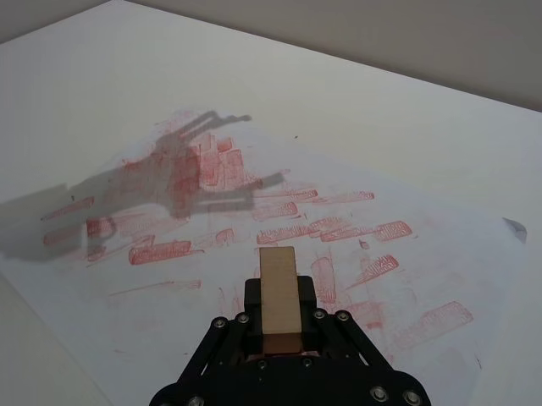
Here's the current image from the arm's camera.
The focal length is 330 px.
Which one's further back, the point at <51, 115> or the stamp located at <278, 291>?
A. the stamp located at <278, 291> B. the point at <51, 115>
B
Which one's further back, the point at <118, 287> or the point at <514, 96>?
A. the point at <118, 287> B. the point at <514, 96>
B
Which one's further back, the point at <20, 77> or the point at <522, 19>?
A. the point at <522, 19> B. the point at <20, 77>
B
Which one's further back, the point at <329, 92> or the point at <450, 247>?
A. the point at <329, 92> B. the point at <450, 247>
A
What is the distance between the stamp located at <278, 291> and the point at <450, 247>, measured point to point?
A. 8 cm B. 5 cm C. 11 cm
C
